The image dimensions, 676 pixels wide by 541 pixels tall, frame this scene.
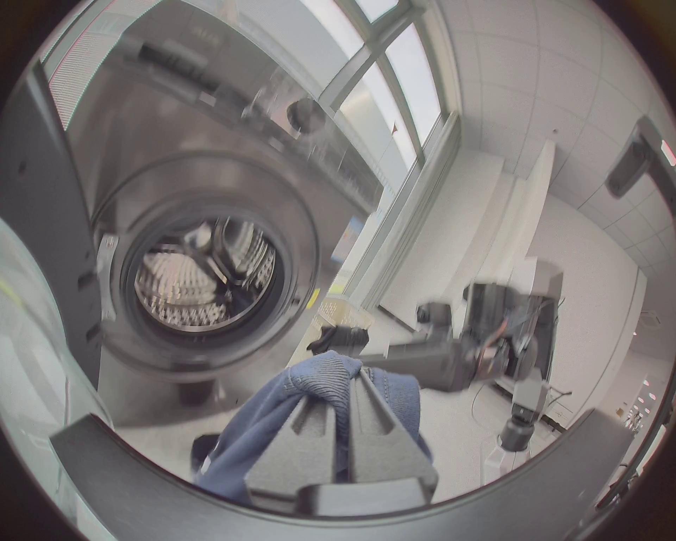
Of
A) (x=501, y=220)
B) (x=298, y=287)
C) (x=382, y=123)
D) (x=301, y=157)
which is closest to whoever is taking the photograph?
(x=301, y=157)

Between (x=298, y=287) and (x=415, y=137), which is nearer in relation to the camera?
(x=298, y=287)

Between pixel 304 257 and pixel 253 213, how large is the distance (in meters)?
0.157

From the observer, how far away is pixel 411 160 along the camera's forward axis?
1872mm

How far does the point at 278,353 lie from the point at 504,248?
9.506 feet

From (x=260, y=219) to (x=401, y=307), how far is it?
2.460m

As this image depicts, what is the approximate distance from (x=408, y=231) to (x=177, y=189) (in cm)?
217.7

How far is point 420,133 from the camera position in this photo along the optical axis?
5.448 ft

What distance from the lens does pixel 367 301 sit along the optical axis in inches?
85.74

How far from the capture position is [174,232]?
391 mm

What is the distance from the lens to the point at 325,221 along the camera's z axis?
37.8 centimetres

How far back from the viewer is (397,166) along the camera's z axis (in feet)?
5.785

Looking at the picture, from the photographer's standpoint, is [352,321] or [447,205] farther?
[447,205]

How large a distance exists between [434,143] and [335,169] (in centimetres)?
231.6

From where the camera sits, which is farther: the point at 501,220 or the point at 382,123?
the point at 501,220

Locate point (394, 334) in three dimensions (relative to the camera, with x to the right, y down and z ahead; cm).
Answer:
(64.3, 73.3, 197.4)

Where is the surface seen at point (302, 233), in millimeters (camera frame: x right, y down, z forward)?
(-71, -73, 361)

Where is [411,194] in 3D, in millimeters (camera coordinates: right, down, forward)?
(834, -859, 1900)

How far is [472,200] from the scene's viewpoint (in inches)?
81.34

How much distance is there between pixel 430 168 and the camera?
179.8 centimetres

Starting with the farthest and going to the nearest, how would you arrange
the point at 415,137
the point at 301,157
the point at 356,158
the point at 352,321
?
the point at 415,137 → the point at 352,321 → the point at 356,158 → the point at 301,157

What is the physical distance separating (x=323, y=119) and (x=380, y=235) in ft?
6.387

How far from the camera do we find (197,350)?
305mm
